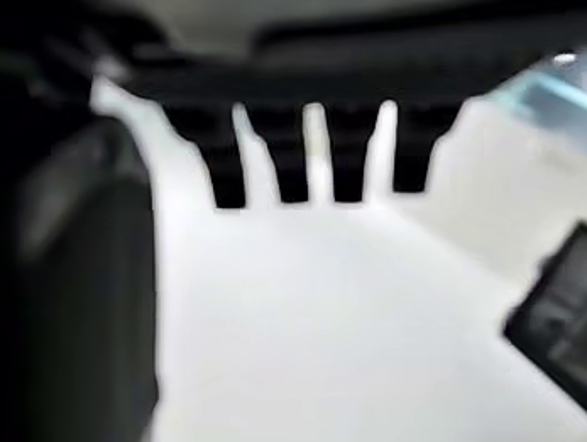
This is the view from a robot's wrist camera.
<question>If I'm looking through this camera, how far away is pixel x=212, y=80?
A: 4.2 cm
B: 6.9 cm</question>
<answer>B: 6.9 cm</answer>
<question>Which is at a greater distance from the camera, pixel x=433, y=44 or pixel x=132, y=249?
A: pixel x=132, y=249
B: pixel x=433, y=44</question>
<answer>A: pixel x=132, y=249</answer>
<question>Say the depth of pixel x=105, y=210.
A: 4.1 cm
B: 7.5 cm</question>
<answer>B: 7.5 cm</answer>
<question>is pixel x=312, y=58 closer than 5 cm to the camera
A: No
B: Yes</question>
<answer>A: No</answer>
